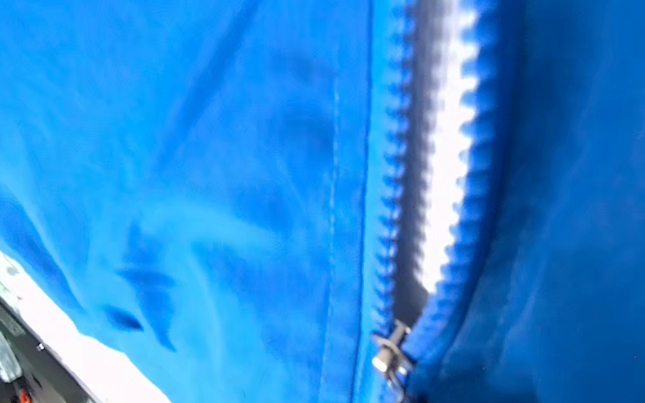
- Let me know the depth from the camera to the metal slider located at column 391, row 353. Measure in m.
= 0.081
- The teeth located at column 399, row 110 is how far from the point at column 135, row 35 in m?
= 0.056
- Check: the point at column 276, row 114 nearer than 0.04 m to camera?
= No.
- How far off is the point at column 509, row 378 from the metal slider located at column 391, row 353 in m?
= 0.022
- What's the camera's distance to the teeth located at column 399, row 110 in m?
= 0.064
